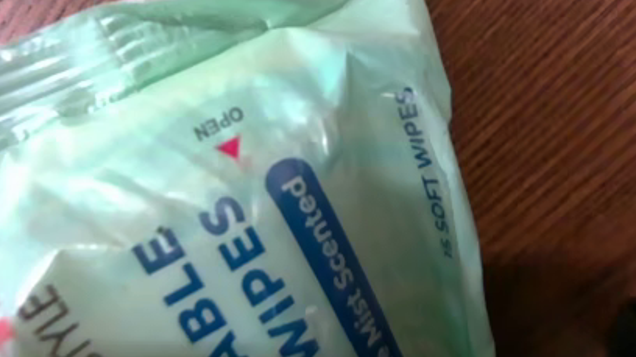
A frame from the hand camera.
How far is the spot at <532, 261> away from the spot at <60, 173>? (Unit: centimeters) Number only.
7.7
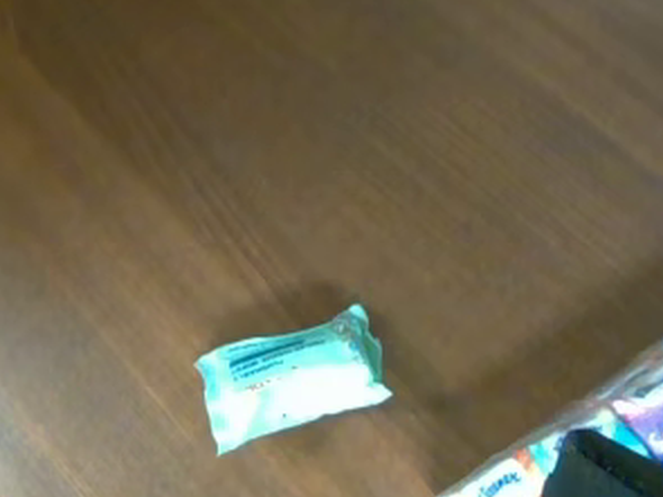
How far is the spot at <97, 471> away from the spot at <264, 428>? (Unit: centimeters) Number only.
11.5
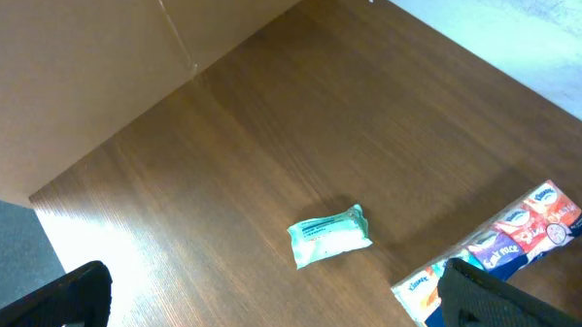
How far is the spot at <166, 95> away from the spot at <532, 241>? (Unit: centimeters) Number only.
65.2
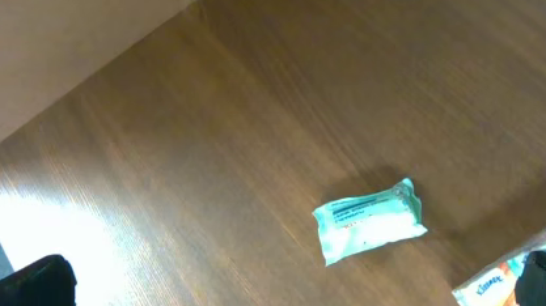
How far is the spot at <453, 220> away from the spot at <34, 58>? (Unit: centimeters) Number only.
55.4
